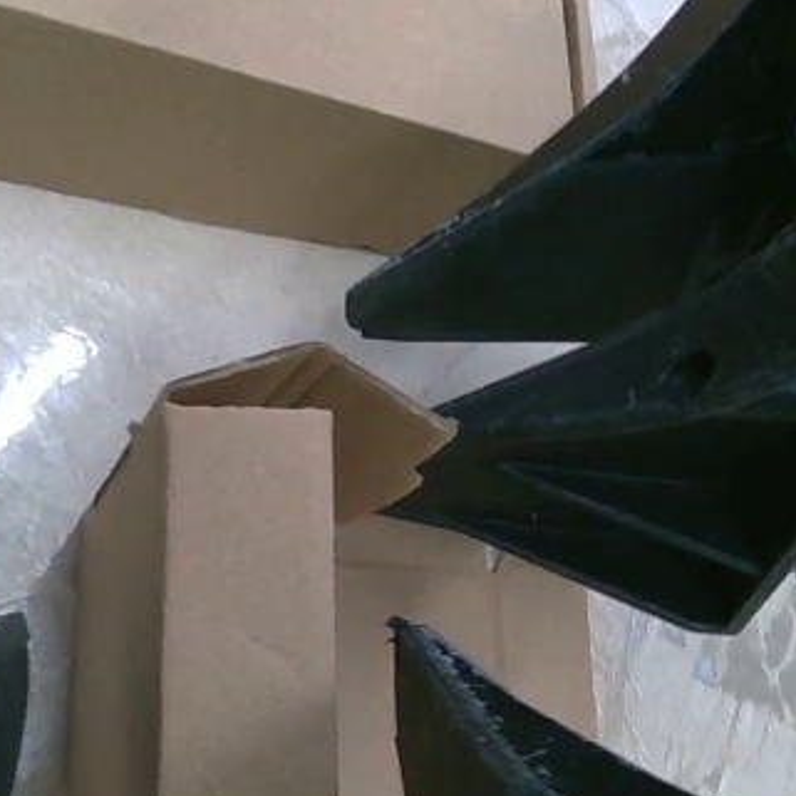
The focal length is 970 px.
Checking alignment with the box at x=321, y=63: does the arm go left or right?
Right
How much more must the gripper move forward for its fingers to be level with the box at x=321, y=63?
~4.8 inches
